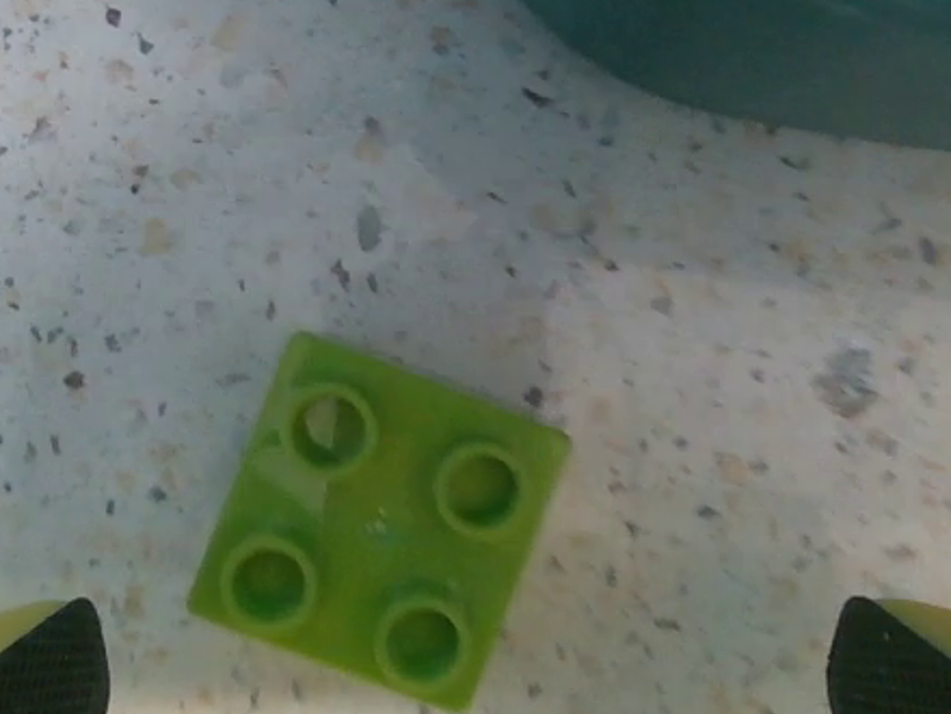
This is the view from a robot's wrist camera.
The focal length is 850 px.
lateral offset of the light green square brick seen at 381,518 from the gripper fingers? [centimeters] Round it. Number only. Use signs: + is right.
-1

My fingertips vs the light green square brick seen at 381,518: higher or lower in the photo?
lower

